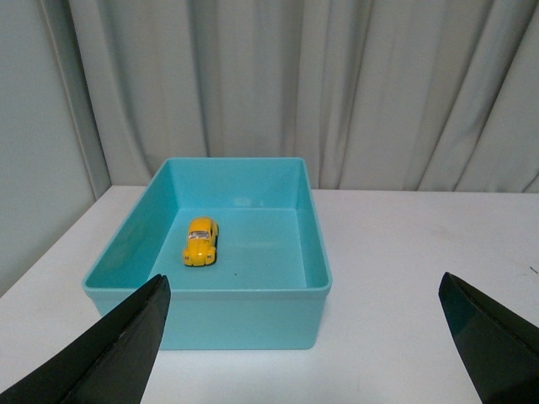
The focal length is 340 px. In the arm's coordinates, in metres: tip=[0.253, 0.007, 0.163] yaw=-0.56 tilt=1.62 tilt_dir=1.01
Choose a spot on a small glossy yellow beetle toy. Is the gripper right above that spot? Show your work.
Small glossy yellow beetle toy: pixel (200, 241)
Going straight down, the gripper lands: below the picture
Offset right in the picture ≈ -0.099 m
Offset up in the picture ≈ 0.320 m
Picture right, in the arm's axes = (cos(yaw), sin(yaw)) = (cos(-0.56), sin(-0.56)) = (0.847, -0.531)
Picture up, in the arm's axes = (-sin(yaw), cos(yaw)) = (0.531, 0.847)
Move = offset right · picture right + offset up · picture up = -0.099 · (0.847, -0.531) + 0.320 · (0.531, 0.847) = (0.086, 0.324) m
Target = tip + move = (0.253, 0.007) + (0.086, 0.324) = (0.339, 0.331) m
Length of the move = √(0.086² + 0.324²) = 0.335 m
Lined up (within 0.02 m)? 0.335 ≥ 0.02, so no
